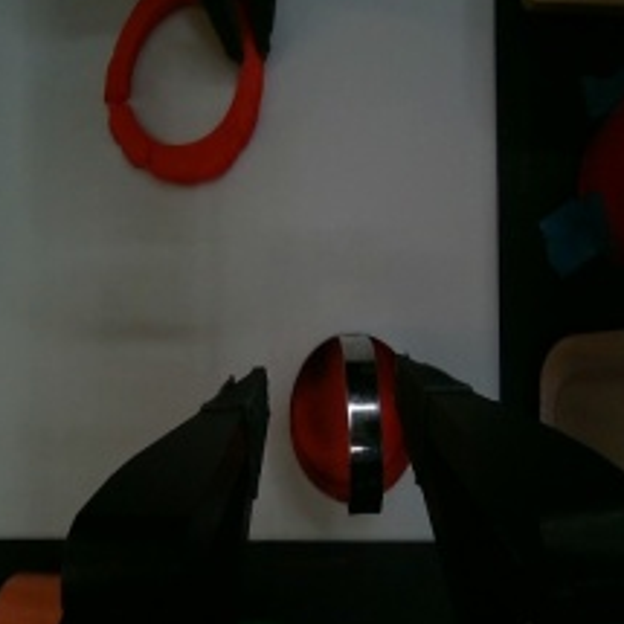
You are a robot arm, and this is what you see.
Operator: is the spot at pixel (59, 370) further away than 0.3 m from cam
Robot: nope
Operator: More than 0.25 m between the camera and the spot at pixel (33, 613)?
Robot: nope
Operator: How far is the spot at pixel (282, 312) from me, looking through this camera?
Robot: 0.227 m
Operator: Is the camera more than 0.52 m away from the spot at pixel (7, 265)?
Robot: nope
